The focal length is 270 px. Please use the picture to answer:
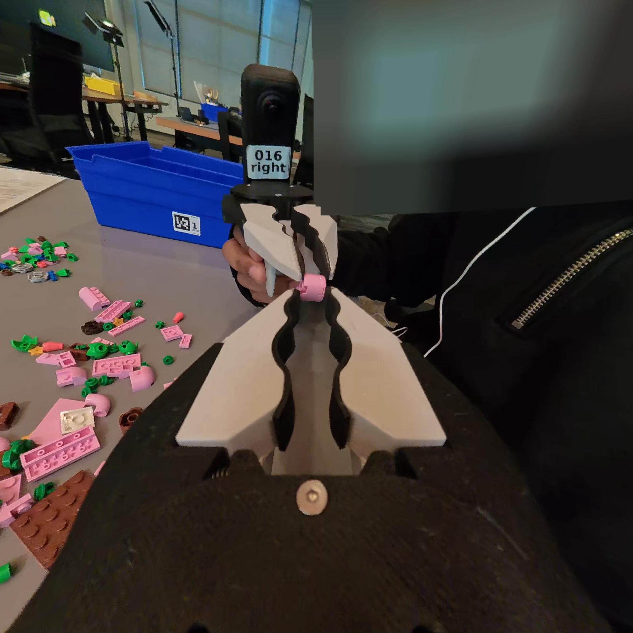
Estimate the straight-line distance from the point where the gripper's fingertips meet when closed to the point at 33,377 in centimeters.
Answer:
22.3

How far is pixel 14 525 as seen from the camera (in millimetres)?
132

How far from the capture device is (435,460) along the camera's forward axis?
6.0 cm

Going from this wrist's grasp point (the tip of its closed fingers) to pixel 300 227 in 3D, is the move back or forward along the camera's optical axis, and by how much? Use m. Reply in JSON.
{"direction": "forward", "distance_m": 0.054}

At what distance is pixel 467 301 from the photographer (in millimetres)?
243

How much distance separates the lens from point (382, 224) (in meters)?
3.55

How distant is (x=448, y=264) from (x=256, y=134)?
21.8cm

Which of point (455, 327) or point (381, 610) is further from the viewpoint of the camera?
point (455, 327)

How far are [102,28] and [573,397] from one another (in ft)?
13.63

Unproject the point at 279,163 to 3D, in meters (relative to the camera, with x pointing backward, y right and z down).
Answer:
(-0.244, -0.034, -0.141)

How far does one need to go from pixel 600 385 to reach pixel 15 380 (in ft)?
1.26

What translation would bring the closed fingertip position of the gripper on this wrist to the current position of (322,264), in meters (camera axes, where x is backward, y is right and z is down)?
(-0.002, 0.003, -0.016)

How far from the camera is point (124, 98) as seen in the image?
2936 millimetres

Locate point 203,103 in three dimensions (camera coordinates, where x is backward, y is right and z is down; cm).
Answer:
(-202.7, -86.0, -163.0)

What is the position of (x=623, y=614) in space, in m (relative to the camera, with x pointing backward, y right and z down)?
(-0.131, 0.151, 0.147)

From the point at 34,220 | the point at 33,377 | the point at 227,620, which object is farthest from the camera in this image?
the point at 34,220

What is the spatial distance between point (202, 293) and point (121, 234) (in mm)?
198

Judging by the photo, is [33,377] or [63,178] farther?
[63,178]

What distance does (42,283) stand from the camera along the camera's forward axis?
281mm

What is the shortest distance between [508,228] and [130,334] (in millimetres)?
343

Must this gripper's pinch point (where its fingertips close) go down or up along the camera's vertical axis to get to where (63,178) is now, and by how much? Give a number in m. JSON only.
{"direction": "up", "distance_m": 0.260}

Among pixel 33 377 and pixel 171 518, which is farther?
pixel 33 377

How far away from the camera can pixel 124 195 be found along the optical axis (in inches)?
15.08

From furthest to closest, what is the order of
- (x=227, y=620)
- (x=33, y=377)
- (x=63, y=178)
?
(x=63, y=178) → (x=33, y=377) → (x=227, y=620)

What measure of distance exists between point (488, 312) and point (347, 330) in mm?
180

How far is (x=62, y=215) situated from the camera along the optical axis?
1.351 feet

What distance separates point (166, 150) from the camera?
52.0 centimetres
